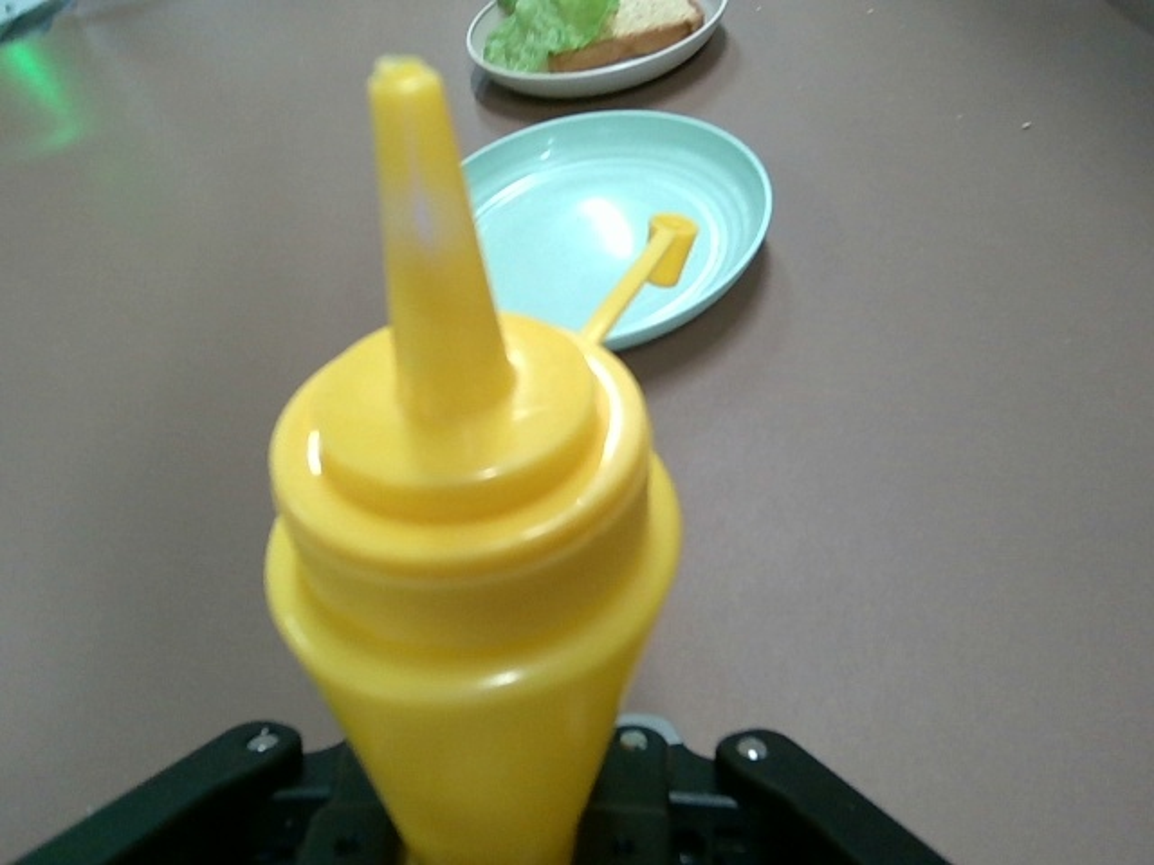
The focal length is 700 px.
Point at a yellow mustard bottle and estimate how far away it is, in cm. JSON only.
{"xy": [475, 545], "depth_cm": 8.0}
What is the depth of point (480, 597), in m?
0.082
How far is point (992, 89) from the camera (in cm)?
42.1
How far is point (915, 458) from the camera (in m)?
0.278
